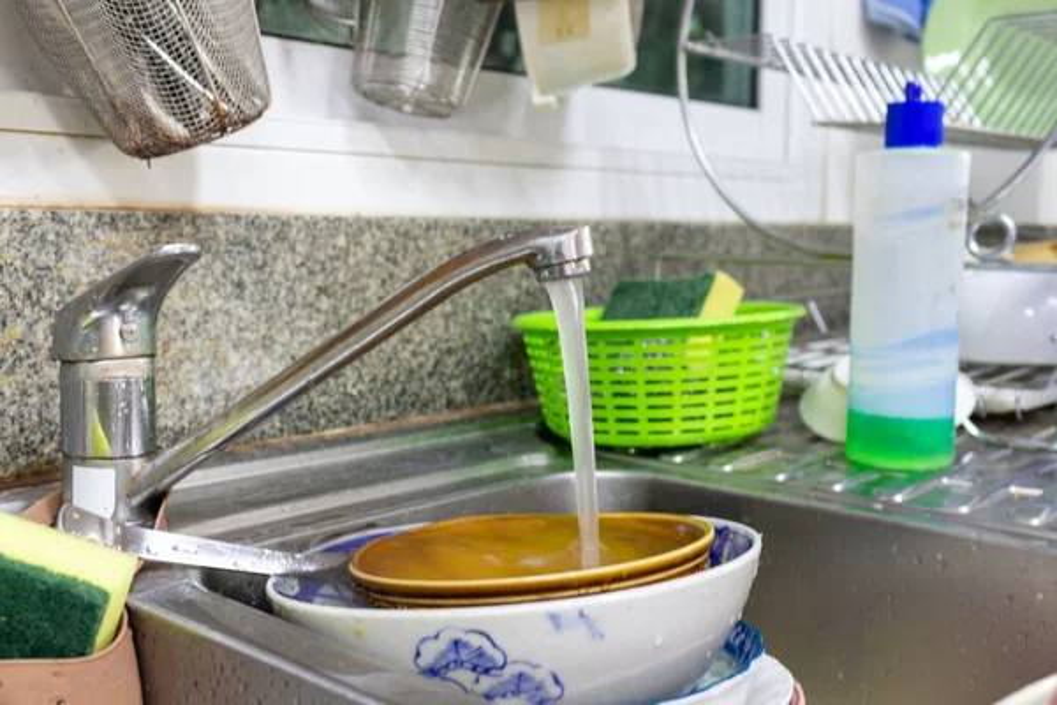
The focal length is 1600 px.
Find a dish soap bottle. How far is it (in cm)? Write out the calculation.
Pixel: (908, 295)
Edges: (897, 467), (915, 83)
Apparent size = sqrt((915 - 897)**2 + (467 - 83)**2) = 384 px
True size ~ 23.1 cm
Depth = focal length * true size / apparent size = 1600 * 23.1 / 384 = 96.2 cm
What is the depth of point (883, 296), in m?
0.97
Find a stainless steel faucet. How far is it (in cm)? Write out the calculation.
Pixel: (127, 365)
Edges: (64, 423), (587, 233)
Apparent size = sqrt((587 - 64)**2 + (423 - 233)**2) = 556 px
True size ~ 28.6 cm
Depth = focal length * true size / apparent size = 1600 * 28.6 / 556 = 82.3 cm
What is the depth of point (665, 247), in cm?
132.8
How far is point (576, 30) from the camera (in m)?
1.10
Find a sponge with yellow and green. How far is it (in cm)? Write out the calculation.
Pixel: (675, 298)
Edges: (606, 305), (744, 293)
Apparent size = sqrt((744 - 606)**2 + (305 - 293)**2) = 139 px
True size ~ 9.3 cm
Depth = focal length * true size / apparent size = 1600 * 9.3 / 139 = 107.1 cm
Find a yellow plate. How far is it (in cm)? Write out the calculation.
Pixel: (525, 556)
Edges: (349, 566), (712, 538)
Apparent size = sqrt((712 - 349)**2 + (566 - 538)**2) = 364 px
True size ~ 18.2 cm
Depth = focal length * true size / apparent size = 1600 * 18.2 / 364 = 80.0 cm
